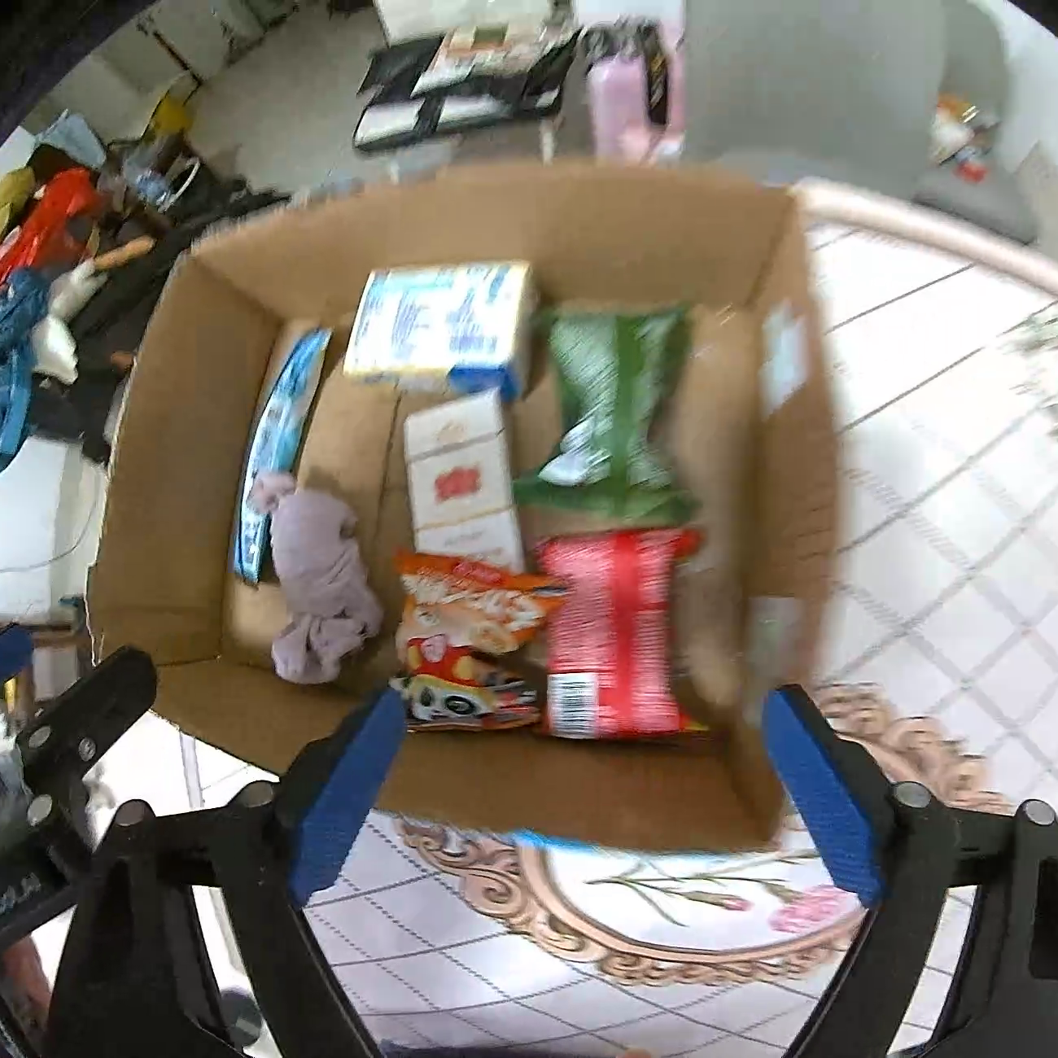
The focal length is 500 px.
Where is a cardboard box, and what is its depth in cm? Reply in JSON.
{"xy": [719, 244], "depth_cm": 20.7}
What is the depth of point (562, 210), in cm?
19.5
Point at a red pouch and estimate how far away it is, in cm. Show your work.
Pixel: (610, 688)
Endpoints: (617, 532), (624, 737)
Size in pixels = √((624 − 617)² + (737 − 532)²) = 205 px
Real size ≈ 9.1 cm
Distance = focal length × real size ÷ size in pixels = 500 × 9.1 ÷ 205 = 22.2 cm
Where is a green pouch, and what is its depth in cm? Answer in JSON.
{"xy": [619, 365], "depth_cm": 20.7}
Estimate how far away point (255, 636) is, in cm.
26.3
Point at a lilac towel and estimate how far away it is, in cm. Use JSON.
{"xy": [334, 608], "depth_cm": 22.7}
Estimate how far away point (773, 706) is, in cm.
10.7
